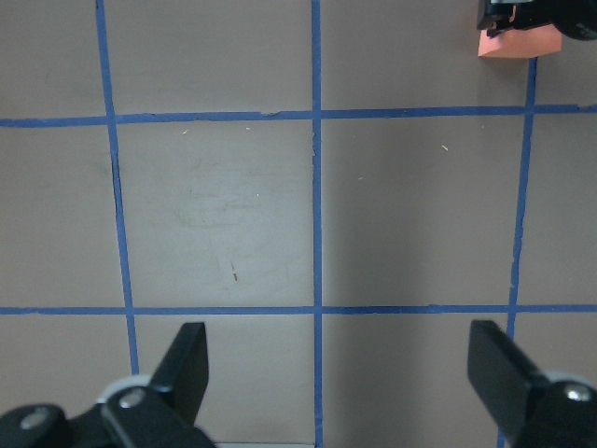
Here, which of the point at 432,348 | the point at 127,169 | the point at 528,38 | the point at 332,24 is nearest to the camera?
the point at 528,38

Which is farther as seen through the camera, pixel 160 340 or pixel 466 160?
pixel 160 340

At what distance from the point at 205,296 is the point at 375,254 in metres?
0.220

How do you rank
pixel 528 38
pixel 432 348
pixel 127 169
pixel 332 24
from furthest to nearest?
1. pixel 432 348
2. pixel 127 169
3. pixel 332 24
4. pixel 528 38

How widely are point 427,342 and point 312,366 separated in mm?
151

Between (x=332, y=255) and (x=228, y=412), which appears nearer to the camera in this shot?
(x=332, y=255)

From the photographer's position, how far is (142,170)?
1.714ft

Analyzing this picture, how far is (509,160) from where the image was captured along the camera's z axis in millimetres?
506

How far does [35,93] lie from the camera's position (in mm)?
508

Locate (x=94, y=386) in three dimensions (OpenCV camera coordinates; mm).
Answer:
(-284, 220, 584)

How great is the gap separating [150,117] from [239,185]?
0.423ft

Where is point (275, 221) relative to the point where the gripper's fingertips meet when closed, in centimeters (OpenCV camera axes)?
(-4.8, -4.0, 37.1)

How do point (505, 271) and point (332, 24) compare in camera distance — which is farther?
point (505, 271)

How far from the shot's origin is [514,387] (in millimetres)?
112

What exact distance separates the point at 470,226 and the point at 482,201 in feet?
0.108

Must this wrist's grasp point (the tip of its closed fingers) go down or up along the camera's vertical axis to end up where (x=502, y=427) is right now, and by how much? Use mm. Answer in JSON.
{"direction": "down", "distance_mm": 18}

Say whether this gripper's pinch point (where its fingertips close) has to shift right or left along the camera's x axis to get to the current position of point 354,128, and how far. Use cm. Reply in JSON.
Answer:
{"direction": "right", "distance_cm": 4.4}

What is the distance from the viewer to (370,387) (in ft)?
1.871

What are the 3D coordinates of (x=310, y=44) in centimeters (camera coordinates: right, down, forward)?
(0.4, -20.0, 48.8)

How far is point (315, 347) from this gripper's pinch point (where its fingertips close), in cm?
42.0

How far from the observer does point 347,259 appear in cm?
53.7

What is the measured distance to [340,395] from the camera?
1.883 ft

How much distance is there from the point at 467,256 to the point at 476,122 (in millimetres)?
158

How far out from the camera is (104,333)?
22.34 inches

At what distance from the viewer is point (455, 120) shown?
499 millimetres

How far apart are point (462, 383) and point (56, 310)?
21.02 inches

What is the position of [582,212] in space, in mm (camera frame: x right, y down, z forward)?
(328, -12, 515)
